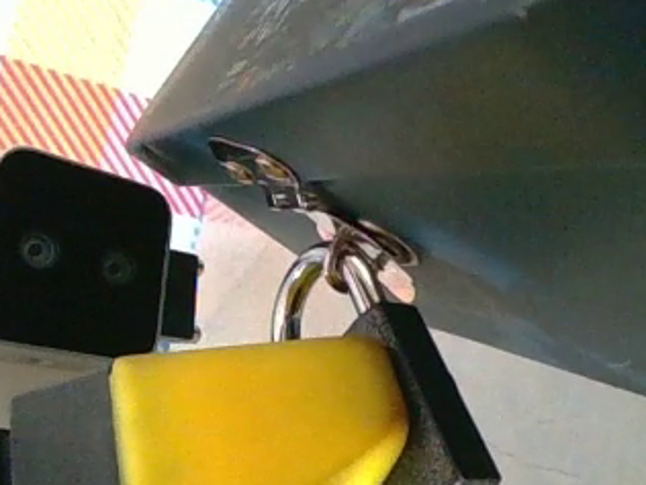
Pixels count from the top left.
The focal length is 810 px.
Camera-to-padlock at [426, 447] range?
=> Looks like 3.8 inches.
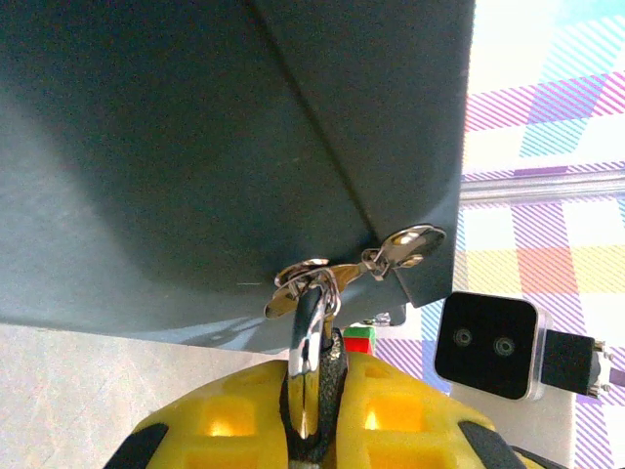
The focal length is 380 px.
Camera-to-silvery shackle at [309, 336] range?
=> Looks like 2.8 inches.
